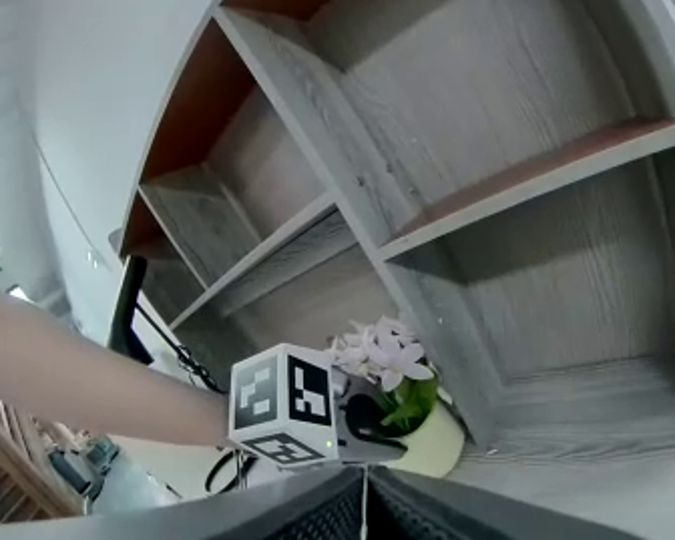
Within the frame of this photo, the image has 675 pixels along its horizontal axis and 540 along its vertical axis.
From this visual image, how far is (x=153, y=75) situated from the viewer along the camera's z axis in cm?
54.3

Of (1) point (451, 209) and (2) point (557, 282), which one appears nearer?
(1) point (451, 209)

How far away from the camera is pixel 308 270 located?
0.53m

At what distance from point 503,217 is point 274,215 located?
357 millimetres

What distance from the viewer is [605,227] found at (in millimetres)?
252

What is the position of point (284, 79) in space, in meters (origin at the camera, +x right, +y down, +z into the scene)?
(-0.049, -0.171, 0.257)

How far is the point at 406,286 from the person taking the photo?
278mm

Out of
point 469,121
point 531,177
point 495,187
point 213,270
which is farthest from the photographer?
point 213,270

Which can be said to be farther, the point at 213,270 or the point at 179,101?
the point at 213,270

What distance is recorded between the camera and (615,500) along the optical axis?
0.15 meters

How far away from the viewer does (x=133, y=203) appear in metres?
0.49

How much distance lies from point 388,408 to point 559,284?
0.25 m

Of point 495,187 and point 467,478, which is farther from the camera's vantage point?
point 467,478

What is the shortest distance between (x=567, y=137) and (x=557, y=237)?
4.25 inches

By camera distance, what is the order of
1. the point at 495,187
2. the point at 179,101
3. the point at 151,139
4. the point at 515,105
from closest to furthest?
the point at 495,187
the point at 515,105
the point at 179,101
the point at 151,139

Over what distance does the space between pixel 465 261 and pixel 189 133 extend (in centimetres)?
42.7

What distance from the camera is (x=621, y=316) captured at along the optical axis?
267 millimetres

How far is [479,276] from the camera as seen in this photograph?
1.185ft

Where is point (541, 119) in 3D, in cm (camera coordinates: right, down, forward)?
(19.3, -15.6, 25.1)

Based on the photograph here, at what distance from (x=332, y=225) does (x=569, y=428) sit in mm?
399

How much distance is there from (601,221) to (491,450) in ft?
0.96

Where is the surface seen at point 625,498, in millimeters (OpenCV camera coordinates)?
(253, 193, 147)

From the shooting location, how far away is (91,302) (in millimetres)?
2344
